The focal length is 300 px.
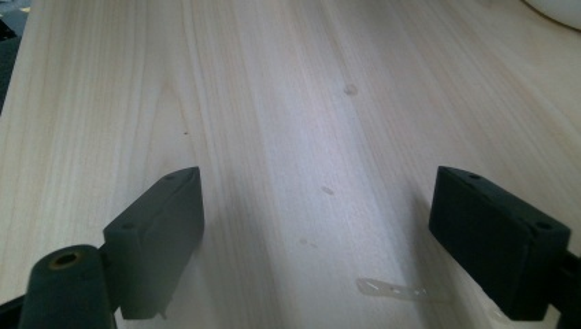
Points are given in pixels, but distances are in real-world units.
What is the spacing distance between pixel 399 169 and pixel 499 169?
0.038 metres

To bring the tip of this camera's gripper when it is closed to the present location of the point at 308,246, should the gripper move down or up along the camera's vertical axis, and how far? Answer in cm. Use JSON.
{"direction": "down", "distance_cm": 2.1}

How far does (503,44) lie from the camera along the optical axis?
0.461ft

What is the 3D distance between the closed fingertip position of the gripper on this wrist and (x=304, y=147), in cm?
1.4

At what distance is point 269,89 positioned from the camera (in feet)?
0.431

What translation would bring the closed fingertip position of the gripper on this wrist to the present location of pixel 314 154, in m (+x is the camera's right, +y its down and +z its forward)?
(0.001, -0.010, 0.004)

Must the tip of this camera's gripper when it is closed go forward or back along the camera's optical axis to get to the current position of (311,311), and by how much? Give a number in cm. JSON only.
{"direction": "back", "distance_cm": 2.2}

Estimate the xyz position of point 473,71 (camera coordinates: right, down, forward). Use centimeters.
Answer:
(8.3, -4.2, 13.3)

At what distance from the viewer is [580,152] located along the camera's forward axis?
0.372 ft

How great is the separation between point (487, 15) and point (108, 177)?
0.627 feet

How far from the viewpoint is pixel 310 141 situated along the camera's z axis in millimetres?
119

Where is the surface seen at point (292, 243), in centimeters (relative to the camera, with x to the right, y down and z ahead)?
(0.1, 2.7, 10.1)

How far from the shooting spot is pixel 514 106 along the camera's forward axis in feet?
0.407

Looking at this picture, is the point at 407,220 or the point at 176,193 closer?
the point at 176,193

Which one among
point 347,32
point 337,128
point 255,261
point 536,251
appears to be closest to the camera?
point 536,251

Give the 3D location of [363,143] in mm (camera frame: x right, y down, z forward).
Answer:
(29, -8, 118)

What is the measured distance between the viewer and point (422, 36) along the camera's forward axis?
0.145m

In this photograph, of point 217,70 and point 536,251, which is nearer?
point 536,251

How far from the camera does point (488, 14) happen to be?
5.92 inches

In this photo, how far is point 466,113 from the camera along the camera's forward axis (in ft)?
0.404

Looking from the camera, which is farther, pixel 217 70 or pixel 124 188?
pixel 217 70

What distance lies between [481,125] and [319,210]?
7.6 cm

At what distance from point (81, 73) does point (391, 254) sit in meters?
0.155

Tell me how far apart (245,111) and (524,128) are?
0.114 metres

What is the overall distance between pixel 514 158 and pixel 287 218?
0.295 feet

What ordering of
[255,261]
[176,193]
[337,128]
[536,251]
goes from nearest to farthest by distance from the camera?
1. [536,251]
2. [176,193]
3. [255,261]
4. [337,128]

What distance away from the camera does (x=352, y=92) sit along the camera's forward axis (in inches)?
5.10
